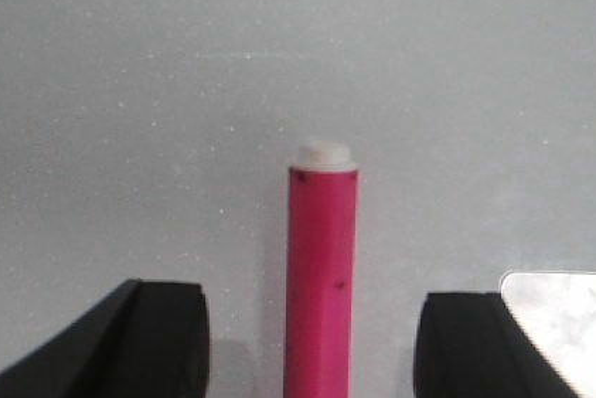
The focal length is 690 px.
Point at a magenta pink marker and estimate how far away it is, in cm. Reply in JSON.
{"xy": [323, 173], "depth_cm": 15.2}
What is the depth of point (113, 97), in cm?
16.2
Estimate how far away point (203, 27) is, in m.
0.16
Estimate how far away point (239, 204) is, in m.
0.17
